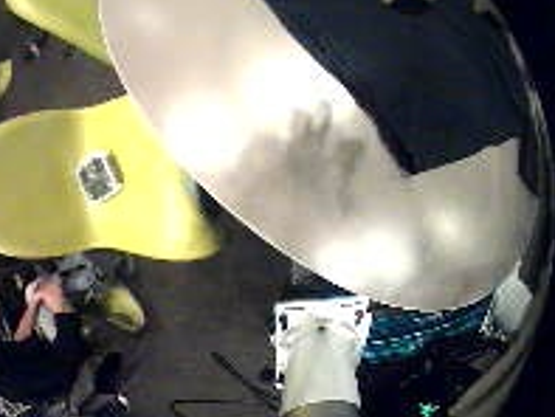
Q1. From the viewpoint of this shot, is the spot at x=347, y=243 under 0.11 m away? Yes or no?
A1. no

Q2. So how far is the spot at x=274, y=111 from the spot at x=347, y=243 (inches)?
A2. 5.4 in

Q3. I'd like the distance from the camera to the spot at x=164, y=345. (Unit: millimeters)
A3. 1216 mm

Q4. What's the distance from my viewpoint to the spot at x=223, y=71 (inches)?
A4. 6.9 in

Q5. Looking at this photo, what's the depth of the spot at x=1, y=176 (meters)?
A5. 0.216 m

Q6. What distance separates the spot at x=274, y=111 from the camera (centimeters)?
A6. 18.4 cm

